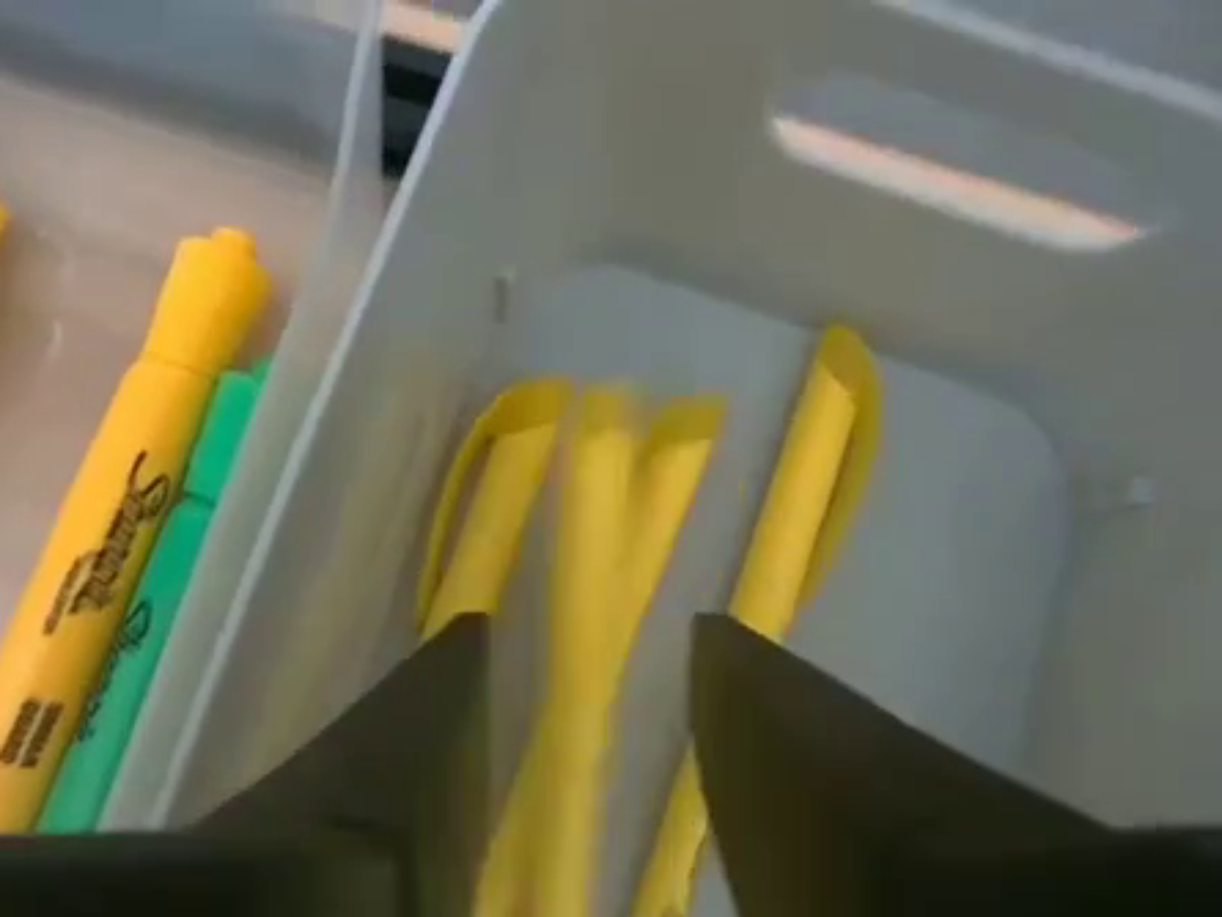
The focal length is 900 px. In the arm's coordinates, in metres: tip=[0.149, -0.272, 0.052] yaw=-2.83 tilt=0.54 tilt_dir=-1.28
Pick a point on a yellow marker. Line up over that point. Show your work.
Yellow marker: at (586, 646)
Where the gripper would land: (566, 656)
Error right in the picture ≈ 0.004 m
Error up in the picture ≈ 0.002 m
Picture right, in the arm's axes = (cos(yaw), sin(yaw)) = (cos(-2.83), sin(-2.83)) = (-0.952, -0.307)
Picture up, in the arm's axes = (-sin(yaw), cos(yaw)) = (0.307, -0.952)
Move = error right × picture right + error up × picture up = 0.004 × (-0.952, -0.307) + 0.002 × (0.307, -0.952) = (-0.003, -0.003) m
Goal = tip + move = (0.149, -0.272) + (-0.003, -0.003) = (0.146, -0.275) m
Distance to move = √((-0.003)² + (-0.003)²) = 0.004 m
Lined up before the move (within 0.02 m)? 0.004 < 0.02, so yes
